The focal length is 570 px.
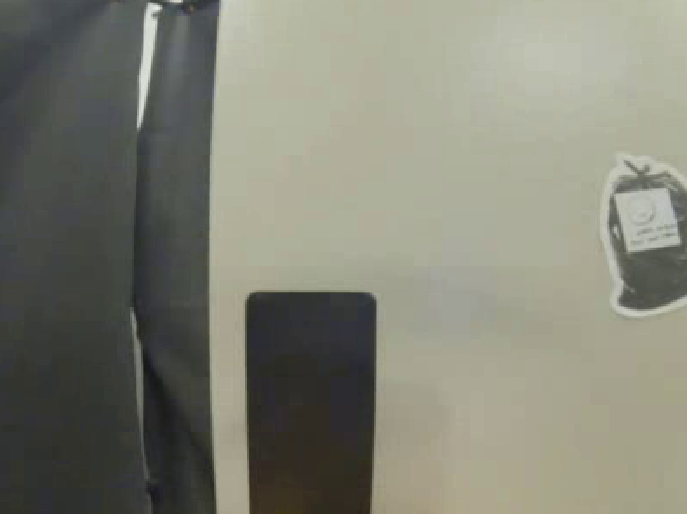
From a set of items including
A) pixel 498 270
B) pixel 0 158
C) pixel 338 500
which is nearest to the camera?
pixel 338 500

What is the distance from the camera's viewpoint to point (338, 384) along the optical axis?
11.7 centimetres

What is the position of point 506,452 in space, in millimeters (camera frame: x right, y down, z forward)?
(50, 64, 152)

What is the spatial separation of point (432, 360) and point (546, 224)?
59mm

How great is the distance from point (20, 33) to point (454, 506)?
2.270 ft

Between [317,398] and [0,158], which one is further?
[0,158]

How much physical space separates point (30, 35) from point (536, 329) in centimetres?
67.5

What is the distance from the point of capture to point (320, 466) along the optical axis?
0.114 metres

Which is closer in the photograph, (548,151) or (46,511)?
(548,151)

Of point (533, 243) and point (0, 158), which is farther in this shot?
point (0, 158)

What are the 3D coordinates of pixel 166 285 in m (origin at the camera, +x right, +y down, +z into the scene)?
(-0.258, 0.043, 0.786)

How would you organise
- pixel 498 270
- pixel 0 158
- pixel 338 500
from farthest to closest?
pixel 0 158 > pixel 498 270 > pixel 338 500

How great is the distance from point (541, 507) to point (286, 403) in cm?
9.5

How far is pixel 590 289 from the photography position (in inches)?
6.26

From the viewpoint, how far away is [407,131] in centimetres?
17.0

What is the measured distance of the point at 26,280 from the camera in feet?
1.907

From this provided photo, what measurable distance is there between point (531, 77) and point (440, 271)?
81 mm

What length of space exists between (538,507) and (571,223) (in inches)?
3.93

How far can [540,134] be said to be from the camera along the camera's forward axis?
16.7 cm

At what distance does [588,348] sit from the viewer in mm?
156

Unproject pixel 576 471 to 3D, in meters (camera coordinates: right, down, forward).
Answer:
(0.073, 0.071, 0.148)

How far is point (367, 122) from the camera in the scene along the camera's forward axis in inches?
6.73

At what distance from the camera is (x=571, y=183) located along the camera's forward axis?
0.164 m
